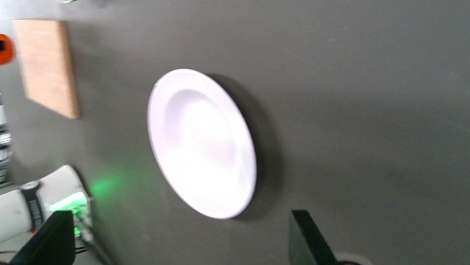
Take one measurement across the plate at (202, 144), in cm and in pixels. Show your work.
Actual span ≈ 21.8 cm
Opposite edges: (167, 74), (238, 215)
Span in pixels = sqrt((238 - 167)^2 + (215 - 74)^2) = 158 px
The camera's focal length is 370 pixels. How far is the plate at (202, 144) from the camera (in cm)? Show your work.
Depth = focal length * actual span / span in pixels = 370 * 21.8 / 158 = 51.1 cm
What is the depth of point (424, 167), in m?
0.331
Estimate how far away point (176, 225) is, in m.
0.673
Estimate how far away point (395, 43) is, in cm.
32.5
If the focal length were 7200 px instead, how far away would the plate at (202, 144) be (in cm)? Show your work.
Depth = focal length * actual span / span in pixels = 7200 * 21.8 / 158 = 993.4 cm
